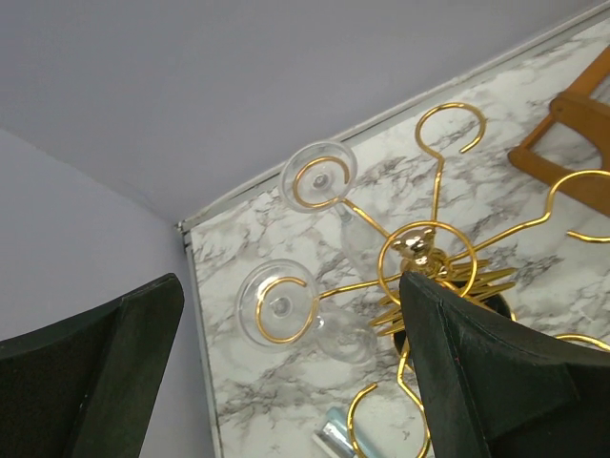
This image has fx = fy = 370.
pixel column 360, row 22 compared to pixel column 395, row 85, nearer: pixel column 360, row 22
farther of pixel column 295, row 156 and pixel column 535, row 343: pixel column 295, row 156
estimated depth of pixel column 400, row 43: 0.584 m
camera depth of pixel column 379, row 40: 0.571 m
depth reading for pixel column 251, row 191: 0.742 m
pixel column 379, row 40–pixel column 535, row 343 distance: 0.592 m
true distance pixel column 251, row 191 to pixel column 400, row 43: 0.372 m
